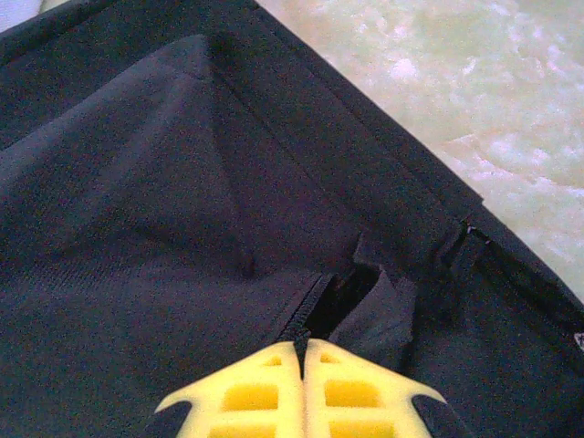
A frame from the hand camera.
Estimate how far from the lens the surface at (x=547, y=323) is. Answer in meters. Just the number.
0.170
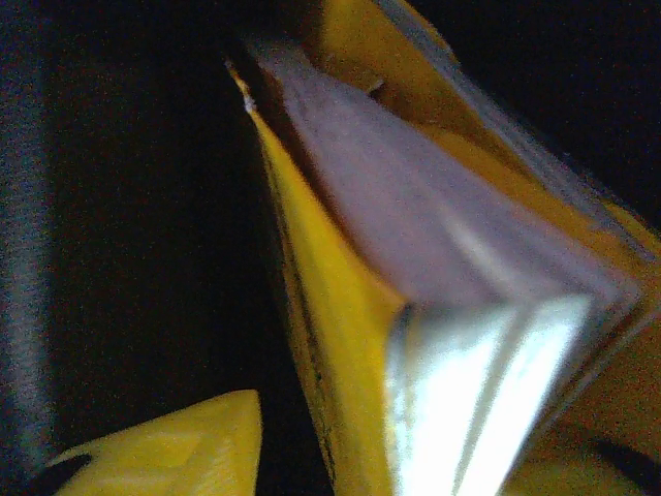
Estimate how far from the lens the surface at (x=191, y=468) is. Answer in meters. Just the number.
0.060
